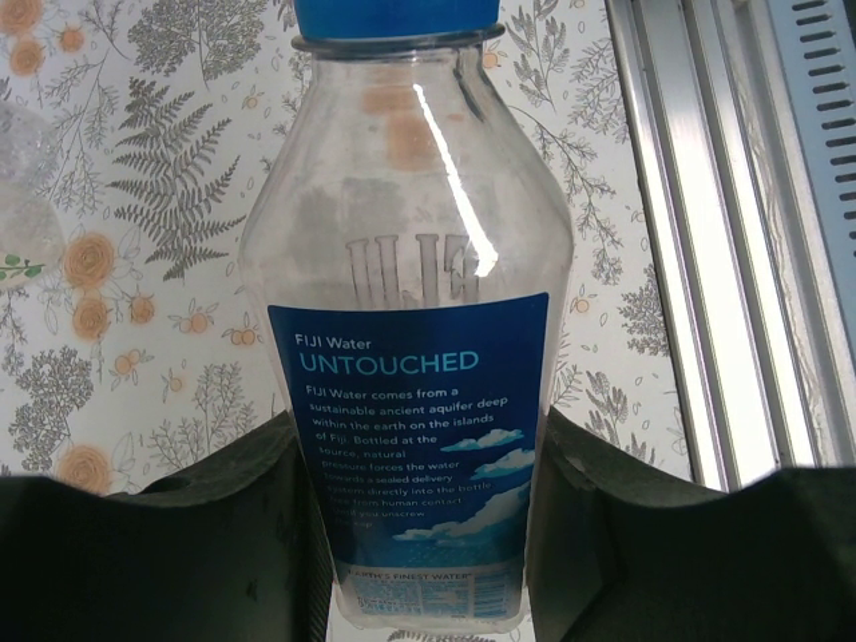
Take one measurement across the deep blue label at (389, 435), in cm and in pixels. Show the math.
Physical span ~ 3.9 cm
Endpoints: (301, 439), (535, 429)
Span in pixels = sqrt((535 - 301)**2 + (439 - 429)**2) = 234 px
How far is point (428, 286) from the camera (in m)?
0.072
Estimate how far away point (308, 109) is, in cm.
7.8
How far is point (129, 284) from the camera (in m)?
0.358
